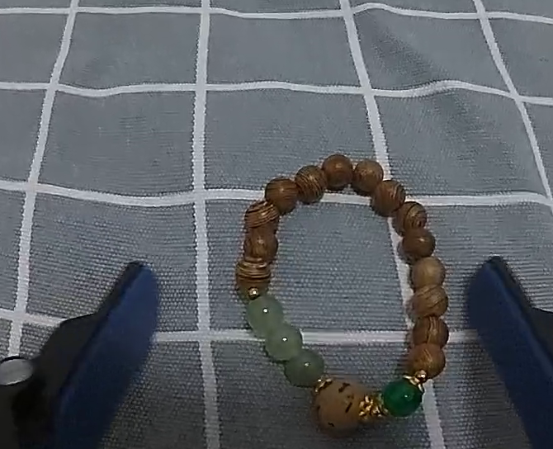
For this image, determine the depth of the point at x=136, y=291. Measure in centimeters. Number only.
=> 10.5
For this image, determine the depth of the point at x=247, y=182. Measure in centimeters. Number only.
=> 13.1
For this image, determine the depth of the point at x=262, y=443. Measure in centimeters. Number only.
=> 10.3
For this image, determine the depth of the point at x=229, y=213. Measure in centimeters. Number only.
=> 12.7
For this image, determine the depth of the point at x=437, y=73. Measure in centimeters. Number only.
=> 14.6
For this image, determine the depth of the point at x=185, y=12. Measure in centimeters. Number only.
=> 16.0
